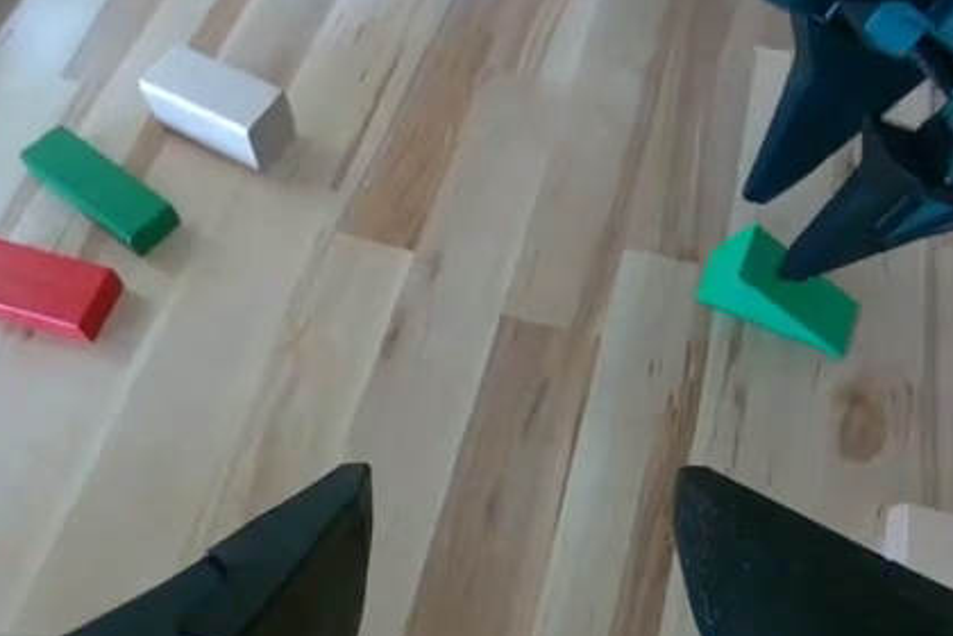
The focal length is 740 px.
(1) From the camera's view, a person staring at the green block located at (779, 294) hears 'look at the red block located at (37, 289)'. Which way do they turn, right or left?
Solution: Left
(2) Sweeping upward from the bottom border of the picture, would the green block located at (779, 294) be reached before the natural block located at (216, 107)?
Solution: Yes
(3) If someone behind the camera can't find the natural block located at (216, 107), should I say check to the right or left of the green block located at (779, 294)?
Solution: Left
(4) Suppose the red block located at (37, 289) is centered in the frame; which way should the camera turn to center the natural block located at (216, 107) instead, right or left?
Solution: Right
